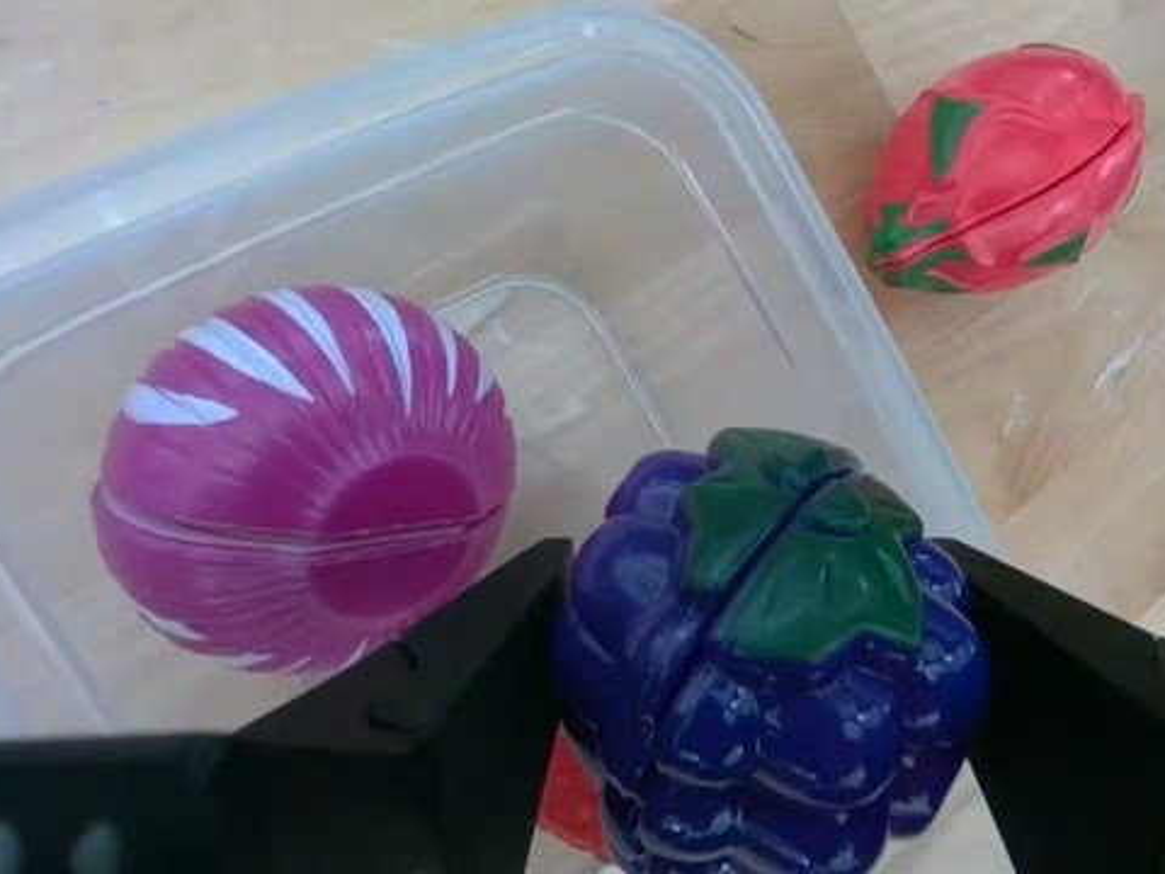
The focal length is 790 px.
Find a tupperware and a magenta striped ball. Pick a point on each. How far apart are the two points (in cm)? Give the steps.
Tupperware: at (705, 222), depth ≈ 16.8 cm
Magenta striped ball: at (304, 508), depth ≈ 9.5 cm
Gap across the image ≈ 7.5 cm
Depth gap = 16.8 - 9.5 = 7.3 cm
Distance = √(gap across the image² + depth gap²) = √(7.5² + 7.3²) = 10.5 cm
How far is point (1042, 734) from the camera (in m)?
0.077
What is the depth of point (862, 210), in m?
0.183
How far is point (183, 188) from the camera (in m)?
0.091
